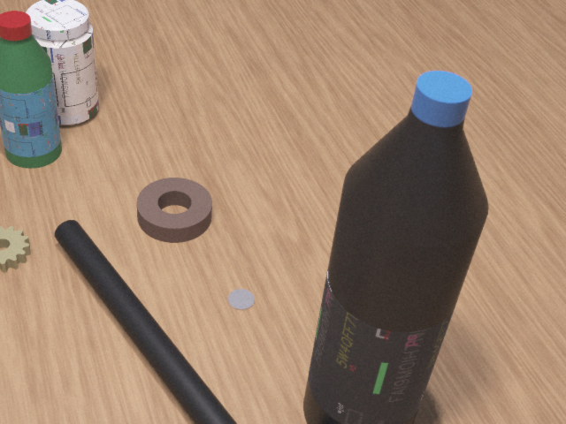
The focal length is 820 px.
- camera depth of the jar near (68, 56): 82 cm
- the bottle near (397, 262) to the spot at pixel (442, 367) straight line: 25 cm
- the bottle near (397, 262) camera depth: 48 cm
- the coin near (240, 299) range from camera: 73 cm
- camera range to the spot at pixel (442, 367): 69 cm
- farther from lens, the spot at pixel (349, 417) or the spot at pixel (551, 332): The spot at pixel (551, 332)
